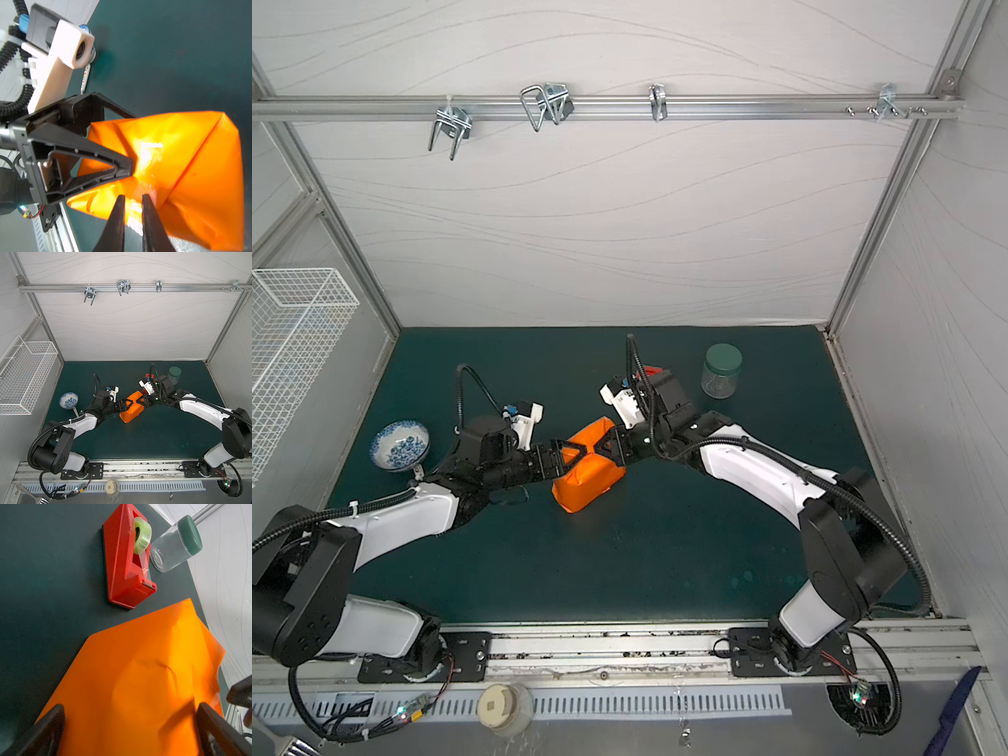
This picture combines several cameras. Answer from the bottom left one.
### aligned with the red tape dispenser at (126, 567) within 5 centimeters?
no

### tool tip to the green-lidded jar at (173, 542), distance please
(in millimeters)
366 millimeters

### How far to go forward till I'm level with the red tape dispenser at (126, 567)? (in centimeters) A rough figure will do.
18 centimeters

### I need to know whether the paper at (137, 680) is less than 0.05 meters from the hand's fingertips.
yes

